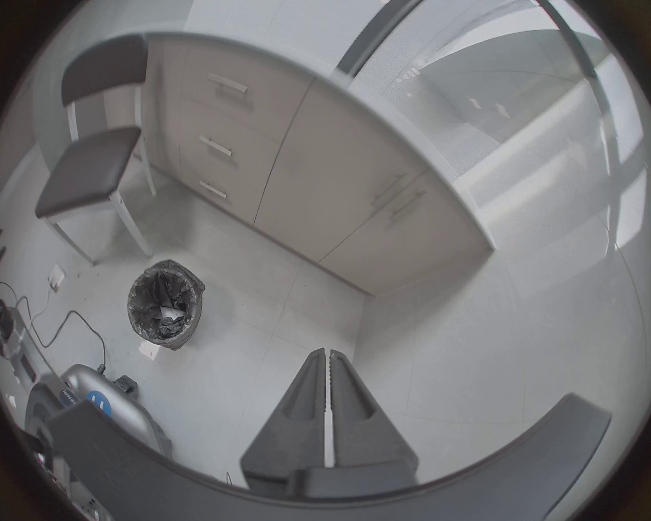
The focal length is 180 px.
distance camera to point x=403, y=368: 591 mm
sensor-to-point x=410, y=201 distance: 493 mm
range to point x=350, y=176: 492 mm
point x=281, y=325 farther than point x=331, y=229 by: 110 mm
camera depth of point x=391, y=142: 379 mm
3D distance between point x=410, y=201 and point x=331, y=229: 313 mm
